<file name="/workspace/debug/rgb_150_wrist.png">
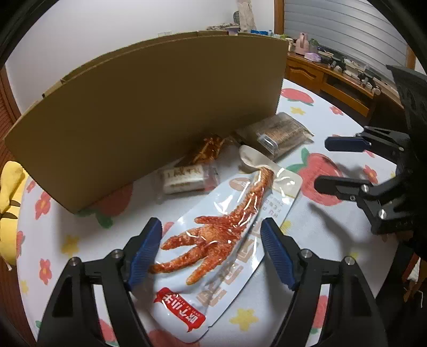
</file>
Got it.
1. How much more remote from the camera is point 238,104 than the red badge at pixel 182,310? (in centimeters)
9.3 centimetres
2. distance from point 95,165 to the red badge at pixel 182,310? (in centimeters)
14.5 centimetres
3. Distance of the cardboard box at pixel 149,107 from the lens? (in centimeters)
12.3 centimetres
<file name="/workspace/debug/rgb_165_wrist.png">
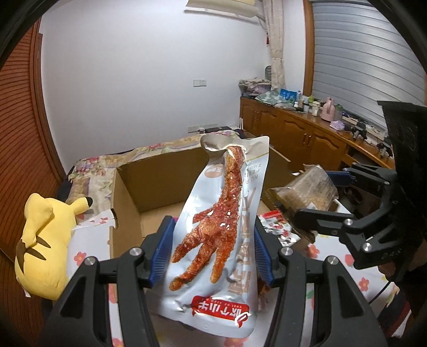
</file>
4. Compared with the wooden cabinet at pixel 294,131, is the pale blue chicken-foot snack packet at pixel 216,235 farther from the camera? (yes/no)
no
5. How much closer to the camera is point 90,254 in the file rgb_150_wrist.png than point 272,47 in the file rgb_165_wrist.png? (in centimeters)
134.7 centimetres
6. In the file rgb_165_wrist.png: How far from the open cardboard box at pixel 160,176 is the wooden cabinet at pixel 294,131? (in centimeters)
151.5 centimetres
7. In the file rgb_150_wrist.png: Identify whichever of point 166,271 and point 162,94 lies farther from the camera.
point 162,94
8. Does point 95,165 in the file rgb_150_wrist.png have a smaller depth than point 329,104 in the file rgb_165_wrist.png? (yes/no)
yes
